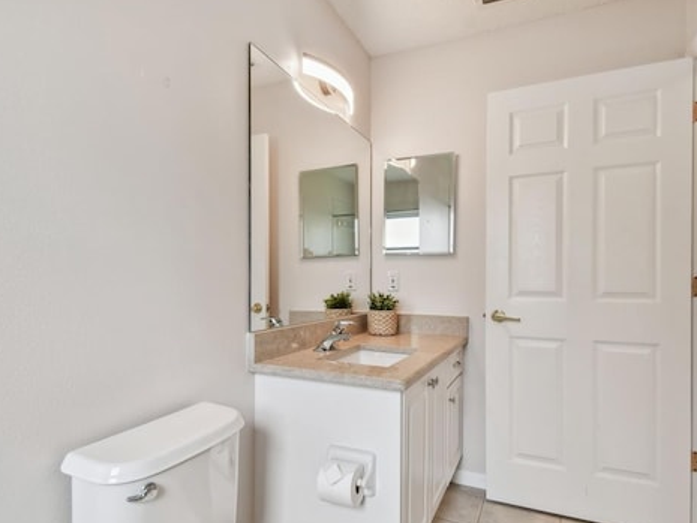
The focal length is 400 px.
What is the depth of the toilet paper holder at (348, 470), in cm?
135.0
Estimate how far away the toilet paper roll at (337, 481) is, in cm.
130.0
